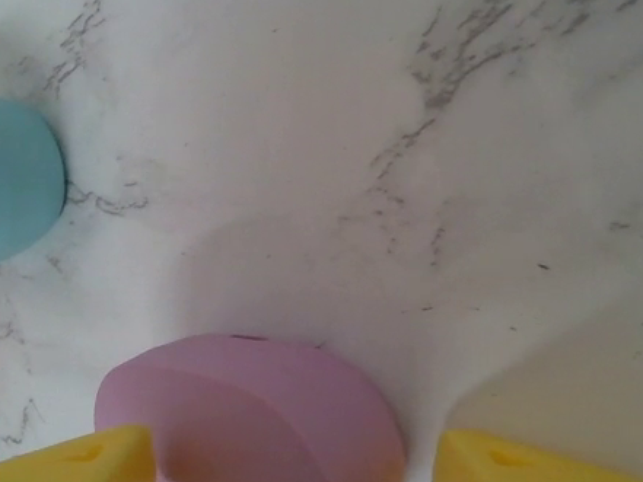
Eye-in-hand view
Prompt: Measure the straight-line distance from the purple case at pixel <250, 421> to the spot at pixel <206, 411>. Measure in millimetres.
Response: 9

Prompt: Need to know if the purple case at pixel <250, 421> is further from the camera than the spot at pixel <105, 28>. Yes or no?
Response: No

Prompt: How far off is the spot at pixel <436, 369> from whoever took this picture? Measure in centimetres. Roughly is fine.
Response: 9

